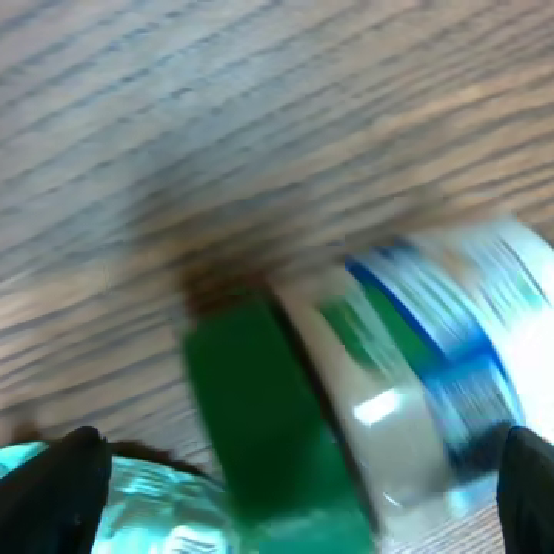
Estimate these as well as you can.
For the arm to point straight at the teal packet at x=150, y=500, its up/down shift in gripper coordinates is 49 mm down.
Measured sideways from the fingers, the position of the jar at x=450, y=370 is 31 mm right.
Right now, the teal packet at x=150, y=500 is 71 mm from the gripper tips.
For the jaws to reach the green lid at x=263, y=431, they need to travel 6 mm left, 2 mm up and 4 mm forward.
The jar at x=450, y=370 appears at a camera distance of 99 mm.
